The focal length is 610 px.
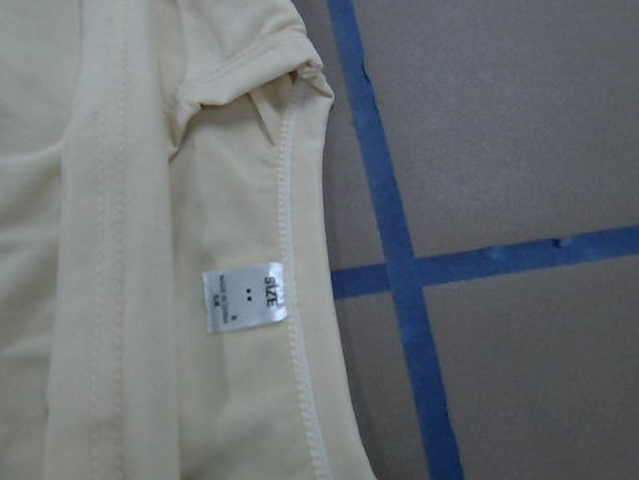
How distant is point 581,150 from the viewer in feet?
0.71

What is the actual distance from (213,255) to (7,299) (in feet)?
0.22

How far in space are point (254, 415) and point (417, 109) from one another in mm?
122

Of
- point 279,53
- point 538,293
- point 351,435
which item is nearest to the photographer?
point 351,435

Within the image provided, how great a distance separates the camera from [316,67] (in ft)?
0.73

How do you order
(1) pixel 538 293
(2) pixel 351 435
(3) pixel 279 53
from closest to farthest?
(2) pixel 351 435, (1) pixel 538 293, (3) pixel 279 53

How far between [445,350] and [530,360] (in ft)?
0.08

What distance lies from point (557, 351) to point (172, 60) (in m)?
0.17

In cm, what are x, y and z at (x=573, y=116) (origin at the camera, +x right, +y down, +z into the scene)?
(9.2, -4.5, 22.2)

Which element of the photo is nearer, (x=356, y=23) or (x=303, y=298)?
(x=303, y=298)

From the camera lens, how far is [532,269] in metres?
0.20

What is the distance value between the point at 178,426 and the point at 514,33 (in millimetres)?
187

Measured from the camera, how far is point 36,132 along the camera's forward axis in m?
0.23

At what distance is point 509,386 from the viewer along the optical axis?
7.08 inches

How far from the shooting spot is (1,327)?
194 millimetres

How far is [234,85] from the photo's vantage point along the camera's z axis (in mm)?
227

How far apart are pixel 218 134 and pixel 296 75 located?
3.7 centimetres

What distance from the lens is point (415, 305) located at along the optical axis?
0.638 ft

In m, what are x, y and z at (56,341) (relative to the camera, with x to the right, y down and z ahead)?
(-0.080, 0.031, 0.186)

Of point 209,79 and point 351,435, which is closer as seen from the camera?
point 351,435

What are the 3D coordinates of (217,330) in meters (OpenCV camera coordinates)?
(-0.032, 0.028, 0.189)

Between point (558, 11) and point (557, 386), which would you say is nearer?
point (557, 386)

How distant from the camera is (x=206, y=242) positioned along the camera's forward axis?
0.669 feet
